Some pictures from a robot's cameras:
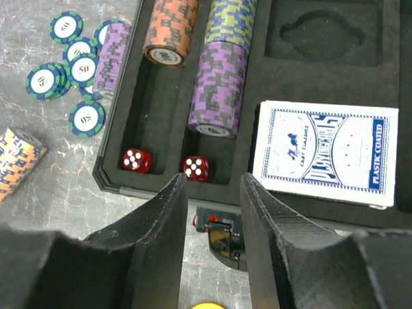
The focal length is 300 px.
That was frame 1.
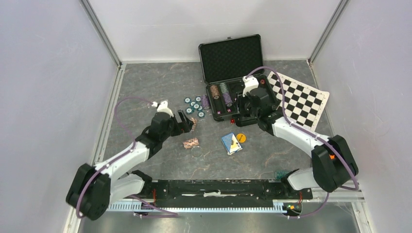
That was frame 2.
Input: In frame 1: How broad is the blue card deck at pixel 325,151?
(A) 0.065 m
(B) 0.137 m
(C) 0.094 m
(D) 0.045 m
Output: A
